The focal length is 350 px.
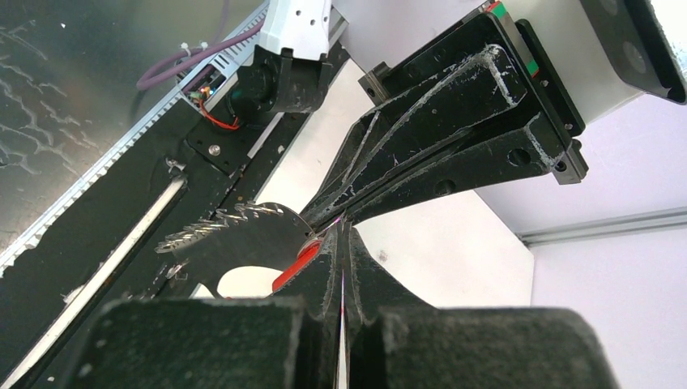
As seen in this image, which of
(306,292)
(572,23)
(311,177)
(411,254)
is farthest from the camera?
(411,254)

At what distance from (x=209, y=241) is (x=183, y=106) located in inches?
11.53

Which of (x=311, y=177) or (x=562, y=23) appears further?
(x=311, y=177)

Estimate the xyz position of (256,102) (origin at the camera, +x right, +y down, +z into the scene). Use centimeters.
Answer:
(-10.5, -10.7, 40.7)

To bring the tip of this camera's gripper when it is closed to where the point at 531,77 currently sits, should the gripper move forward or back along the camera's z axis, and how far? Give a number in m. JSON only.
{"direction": "back", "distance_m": 0.028}

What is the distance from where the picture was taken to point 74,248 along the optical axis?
334mm

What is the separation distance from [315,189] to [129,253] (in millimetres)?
259

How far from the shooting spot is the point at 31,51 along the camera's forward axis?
1.148ft

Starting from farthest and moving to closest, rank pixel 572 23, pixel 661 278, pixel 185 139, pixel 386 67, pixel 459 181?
pixel 661 278, pixel 185 139, pixel 386 67, pixel 459 181, pixel 572 23

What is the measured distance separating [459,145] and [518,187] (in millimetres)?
782

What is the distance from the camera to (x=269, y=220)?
6.97 inches

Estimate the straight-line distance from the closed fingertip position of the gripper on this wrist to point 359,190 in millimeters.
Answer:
22

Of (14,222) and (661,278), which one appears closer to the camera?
(14,222)

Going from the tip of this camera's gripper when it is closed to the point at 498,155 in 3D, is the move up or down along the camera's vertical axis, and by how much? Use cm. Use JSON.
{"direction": "up", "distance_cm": 3.2}

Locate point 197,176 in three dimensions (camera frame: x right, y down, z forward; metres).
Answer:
(-0.183, -0.022, 0.426)

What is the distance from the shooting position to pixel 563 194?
796 mm

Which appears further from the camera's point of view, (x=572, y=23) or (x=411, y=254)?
(x=411, y=254)

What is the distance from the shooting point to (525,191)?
83.5 cm

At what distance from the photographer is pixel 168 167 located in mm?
405

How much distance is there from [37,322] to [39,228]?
0.085 metres

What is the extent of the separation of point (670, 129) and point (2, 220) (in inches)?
36.43

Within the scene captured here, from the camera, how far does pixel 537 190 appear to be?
81.7 cm

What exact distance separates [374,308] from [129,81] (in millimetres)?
448

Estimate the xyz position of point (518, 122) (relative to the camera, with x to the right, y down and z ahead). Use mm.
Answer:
(62, -26, 125)

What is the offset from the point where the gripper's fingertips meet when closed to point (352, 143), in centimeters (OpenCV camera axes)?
(0.5, -4.5, 4.8)

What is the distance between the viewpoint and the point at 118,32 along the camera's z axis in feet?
1.335

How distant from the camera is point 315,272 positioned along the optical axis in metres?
0.094
